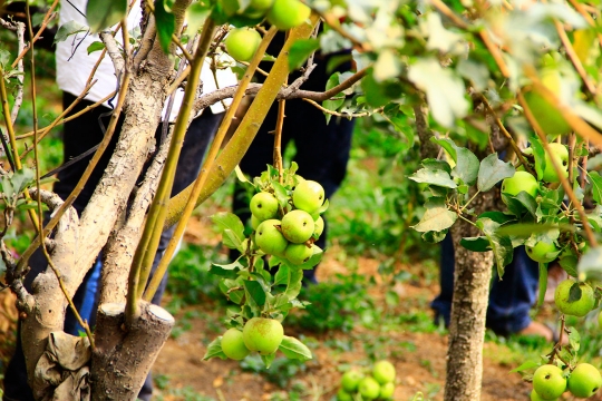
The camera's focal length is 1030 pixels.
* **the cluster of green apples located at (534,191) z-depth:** 156 cm.
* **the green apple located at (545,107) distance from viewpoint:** 125 cm.
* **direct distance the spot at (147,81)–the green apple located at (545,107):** 63 cm.
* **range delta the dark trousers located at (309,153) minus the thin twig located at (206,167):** 158 cm.
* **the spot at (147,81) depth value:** 159 cm.
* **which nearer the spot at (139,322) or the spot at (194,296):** The spot at (139,322).
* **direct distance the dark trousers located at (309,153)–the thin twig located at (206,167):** 159 cm.
